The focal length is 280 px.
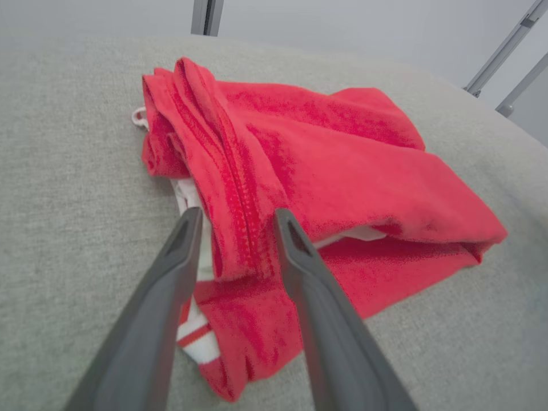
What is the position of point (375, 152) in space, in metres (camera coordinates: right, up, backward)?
(0.064, 0.033, -0.183)

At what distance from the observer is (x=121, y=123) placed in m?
0.174

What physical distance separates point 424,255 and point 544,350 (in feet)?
0.308

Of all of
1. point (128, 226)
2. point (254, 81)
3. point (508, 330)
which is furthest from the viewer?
point (254, 81)

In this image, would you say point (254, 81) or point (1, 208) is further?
point (254, 81)

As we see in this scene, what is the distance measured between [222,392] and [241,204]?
0.072 meters

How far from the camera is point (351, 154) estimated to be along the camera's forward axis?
17.0cm

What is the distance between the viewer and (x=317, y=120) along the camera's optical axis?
7.76 inches

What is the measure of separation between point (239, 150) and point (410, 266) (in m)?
0.127

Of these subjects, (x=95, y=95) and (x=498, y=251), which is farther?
(x=498, y=251)

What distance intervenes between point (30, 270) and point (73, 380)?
0.165ft

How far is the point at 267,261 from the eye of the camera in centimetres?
11.6

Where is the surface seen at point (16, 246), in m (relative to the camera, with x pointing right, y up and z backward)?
(-0.115, -0.019, -0.113)

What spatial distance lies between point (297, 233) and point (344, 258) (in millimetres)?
79

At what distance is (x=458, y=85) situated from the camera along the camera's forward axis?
3.598ft

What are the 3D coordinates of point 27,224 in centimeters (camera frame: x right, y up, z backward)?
(-11.6, -0.9, -12.0)

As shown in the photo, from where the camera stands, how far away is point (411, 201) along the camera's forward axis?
6.19 inches

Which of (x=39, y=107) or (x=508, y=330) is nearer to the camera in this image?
(x=39, y=107)

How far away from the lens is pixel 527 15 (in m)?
0.916

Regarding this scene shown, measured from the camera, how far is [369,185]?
155mm

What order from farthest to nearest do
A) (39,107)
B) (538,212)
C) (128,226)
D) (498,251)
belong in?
(538,212) > (498,251) > (39,107) > (128,226)

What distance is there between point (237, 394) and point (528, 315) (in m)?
0.205

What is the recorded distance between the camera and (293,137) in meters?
0.154
